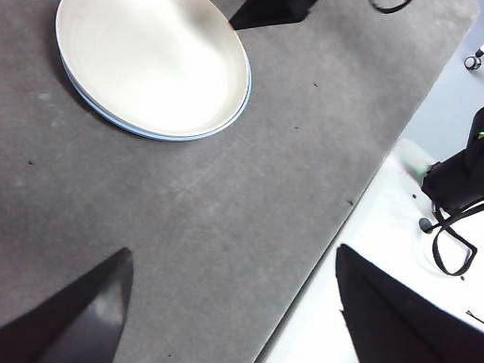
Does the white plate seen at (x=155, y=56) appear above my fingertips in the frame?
yes
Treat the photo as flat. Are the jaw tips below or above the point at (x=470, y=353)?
above
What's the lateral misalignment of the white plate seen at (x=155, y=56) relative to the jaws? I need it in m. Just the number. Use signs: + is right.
-0.090
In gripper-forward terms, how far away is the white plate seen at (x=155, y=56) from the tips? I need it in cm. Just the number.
37.2
